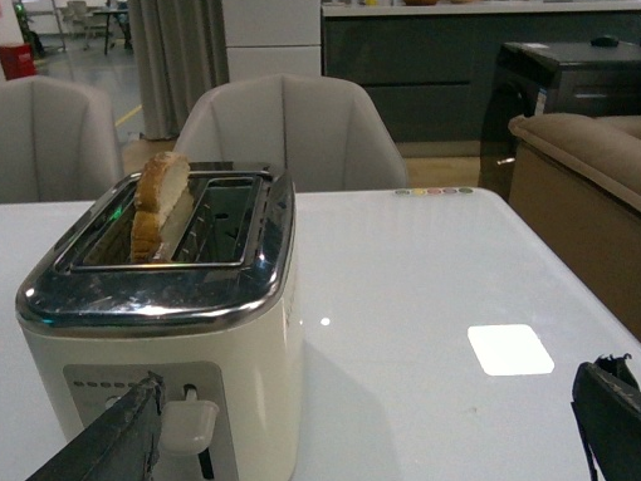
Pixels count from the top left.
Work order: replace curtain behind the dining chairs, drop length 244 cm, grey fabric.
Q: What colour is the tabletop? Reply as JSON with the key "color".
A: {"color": "white"}
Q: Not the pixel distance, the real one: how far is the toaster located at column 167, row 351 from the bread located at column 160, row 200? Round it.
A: About 12 cm.
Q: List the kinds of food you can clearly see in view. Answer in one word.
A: Bread
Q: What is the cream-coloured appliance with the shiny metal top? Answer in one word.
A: Toaster
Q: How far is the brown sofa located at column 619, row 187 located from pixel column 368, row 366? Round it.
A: Roughly 104 cm in a straight line.
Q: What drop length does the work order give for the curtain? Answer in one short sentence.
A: The work order gives a drop length of 244 cm.
